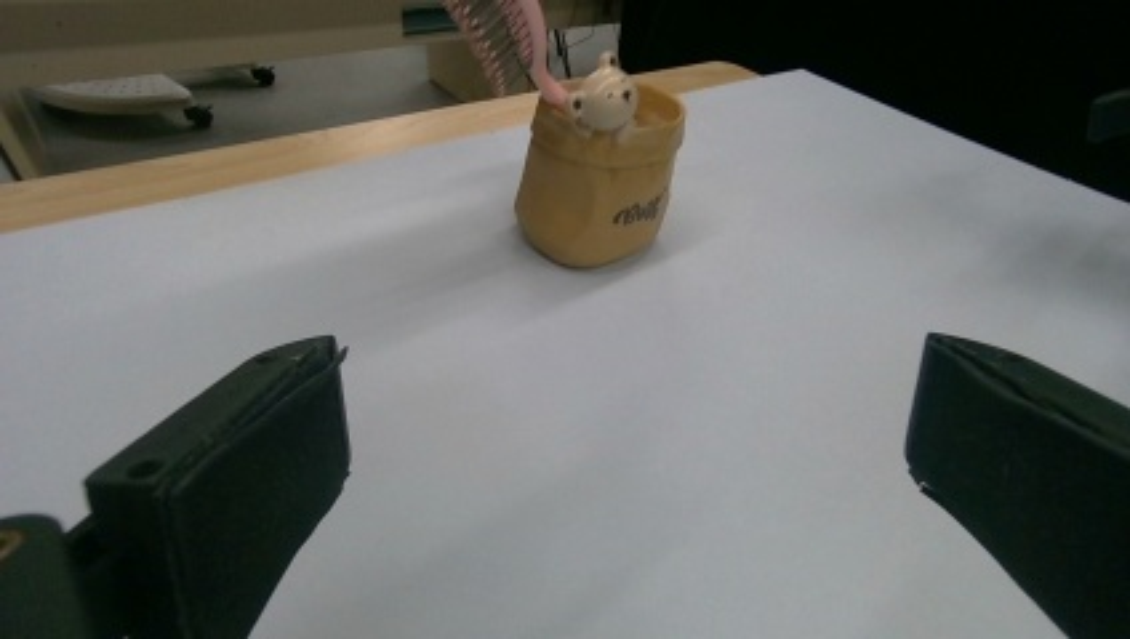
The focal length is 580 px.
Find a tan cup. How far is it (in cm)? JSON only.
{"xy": [595, 190], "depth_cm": 28.0}
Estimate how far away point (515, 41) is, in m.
0.24
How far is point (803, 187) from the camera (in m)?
0.42
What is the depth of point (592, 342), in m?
0.27
